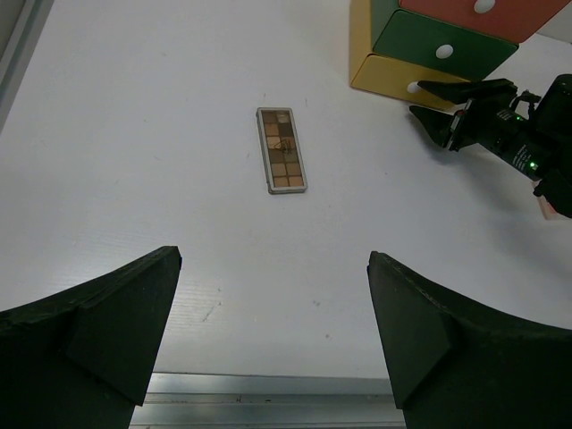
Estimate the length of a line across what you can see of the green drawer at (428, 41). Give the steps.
True size ≈ 19.4 cm
Edge pixels: (372, 21), (496, 67)
Size in pixels = √((496 - 372)² + (67 - 21)²) = 132 px
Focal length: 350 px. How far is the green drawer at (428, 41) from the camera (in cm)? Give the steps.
Distance = focal length · true size / size in pixels = 350 · 19.4 / 132 = 51.4 cm
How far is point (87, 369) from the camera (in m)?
0.083
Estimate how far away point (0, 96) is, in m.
0.422
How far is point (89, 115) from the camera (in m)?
0.438
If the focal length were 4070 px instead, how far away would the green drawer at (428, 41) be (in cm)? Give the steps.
Distance = focal length · true size / size in pixels = 4070 · 19.4 / 132 = 598.2 cm
